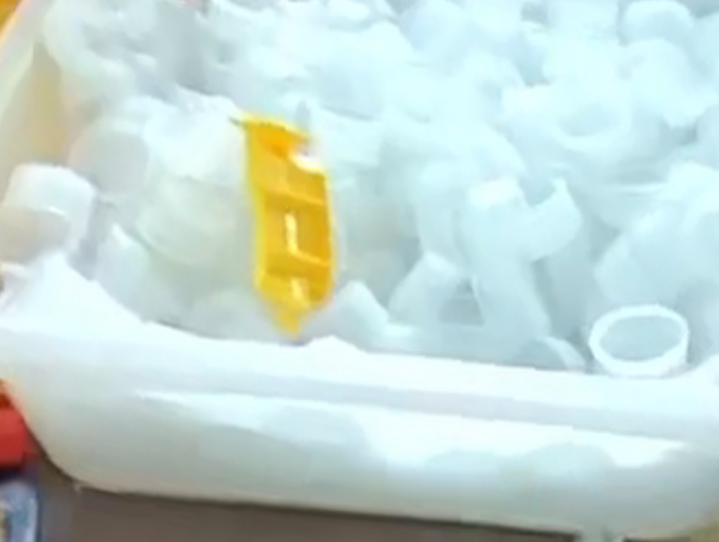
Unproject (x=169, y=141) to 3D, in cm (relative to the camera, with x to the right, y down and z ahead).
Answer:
(-6.3, -4.3, 53.7)

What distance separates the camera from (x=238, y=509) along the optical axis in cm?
50.2

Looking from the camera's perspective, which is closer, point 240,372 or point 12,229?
point 240,372

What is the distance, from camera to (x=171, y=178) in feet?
1.733

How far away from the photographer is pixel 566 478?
0.464m

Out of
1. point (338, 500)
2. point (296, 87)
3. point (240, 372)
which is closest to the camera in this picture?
point (240, 372)

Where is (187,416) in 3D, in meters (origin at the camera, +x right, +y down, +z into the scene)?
(-0.049, 0.042, 0.463)

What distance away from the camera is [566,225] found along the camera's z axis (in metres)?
0.525

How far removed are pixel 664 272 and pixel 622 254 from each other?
1.7 cm

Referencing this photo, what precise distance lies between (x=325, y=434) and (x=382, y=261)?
0.297ft

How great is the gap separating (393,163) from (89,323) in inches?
5.56

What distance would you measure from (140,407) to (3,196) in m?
0.097

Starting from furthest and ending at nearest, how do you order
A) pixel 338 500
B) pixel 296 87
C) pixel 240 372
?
pixel 296 87 → pixel 338 500 → pixel 240 372

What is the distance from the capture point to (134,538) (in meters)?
0.500

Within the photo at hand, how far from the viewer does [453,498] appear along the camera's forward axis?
485 millimetres

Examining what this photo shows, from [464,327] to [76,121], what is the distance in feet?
0.510

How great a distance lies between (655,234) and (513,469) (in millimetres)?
102

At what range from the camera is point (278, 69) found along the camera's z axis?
585 millimetres

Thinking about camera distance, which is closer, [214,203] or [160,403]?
[160,403]

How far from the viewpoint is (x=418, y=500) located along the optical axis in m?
0.491

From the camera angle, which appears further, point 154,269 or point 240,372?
point 154,269

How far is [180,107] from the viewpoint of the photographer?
0.550 metres

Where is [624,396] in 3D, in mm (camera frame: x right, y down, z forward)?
(71, 34, 425)
